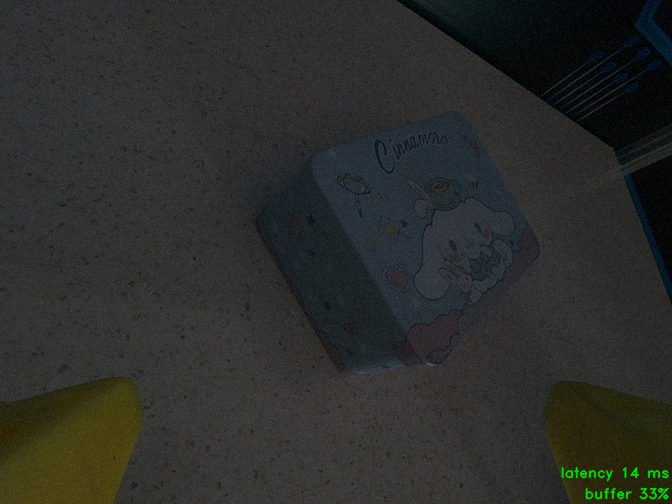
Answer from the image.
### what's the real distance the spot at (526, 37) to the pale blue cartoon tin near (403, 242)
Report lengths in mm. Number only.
502

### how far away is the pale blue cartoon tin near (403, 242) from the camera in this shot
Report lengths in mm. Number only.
228

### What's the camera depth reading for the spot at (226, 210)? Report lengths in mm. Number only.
259

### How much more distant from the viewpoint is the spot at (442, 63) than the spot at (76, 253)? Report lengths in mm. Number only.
297

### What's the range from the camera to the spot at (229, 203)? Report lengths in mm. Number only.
263

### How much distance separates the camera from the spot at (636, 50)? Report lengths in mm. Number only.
591

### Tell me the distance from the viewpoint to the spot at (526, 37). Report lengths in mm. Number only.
565

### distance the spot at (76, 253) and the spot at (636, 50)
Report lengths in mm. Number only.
749

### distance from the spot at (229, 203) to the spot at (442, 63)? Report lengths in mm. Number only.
369

